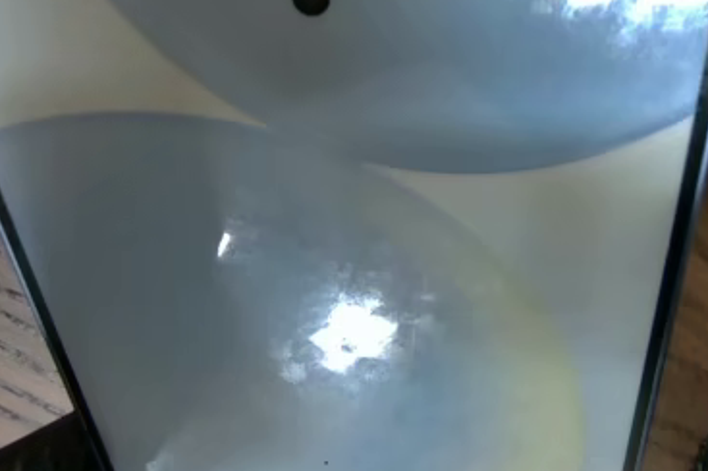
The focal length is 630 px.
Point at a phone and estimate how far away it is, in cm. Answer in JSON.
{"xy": [336, 138], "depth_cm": 6.6}
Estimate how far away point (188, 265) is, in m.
0.074
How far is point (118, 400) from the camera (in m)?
0.085
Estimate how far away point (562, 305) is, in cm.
7.7
